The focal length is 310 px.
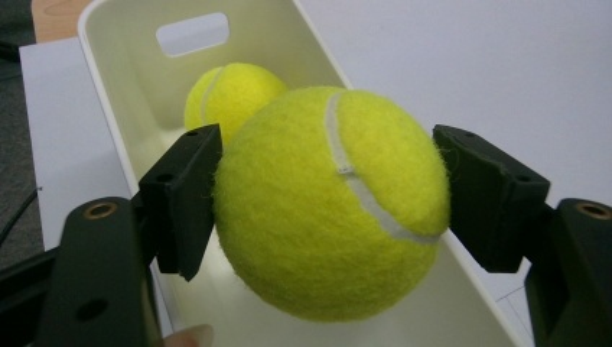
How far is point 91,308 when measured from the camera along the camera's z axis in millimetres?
51

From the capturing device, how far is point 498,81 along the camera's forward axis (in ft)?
0.887

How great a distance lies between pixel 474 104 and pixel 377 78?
82 mm

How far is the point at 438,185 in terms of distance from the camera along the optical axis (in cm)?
8.3

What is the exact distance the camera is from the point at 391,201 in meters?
0.074

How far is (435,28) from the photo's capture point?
11.54 inches

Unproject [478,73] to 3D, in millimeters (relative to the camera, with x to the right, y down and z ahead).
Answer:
(151, -88, 272)

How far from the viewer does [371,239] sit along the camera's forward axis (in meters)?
0.073

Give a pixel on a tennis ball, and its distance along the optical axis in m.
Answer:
(332, 201), 0.073 m

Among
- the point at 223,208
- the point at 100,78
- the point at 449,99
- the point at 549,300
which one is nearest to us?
the point at 549,300

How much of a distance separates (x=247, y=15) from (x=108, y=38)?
0.073 m

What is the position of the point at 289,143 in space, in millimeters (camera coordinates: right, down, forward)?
(-4, -7, 78)

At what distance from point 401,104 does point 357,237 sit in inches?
7.94

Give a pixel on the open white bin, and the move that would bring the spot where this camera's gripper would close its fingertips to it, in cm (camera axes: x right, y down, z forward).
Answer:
(123, 80), offset (-10.1, -4.4, 5.6)

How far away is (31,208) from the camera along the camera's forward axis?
855 millimetres

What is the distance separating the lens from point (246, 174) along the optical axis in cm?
8.3

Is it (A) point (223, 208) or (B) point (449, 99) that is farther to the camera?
(B) point (449, 99)

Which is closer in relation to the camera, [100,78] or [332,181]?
[332,181]

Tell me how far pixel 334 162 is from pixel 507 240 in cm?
4.9
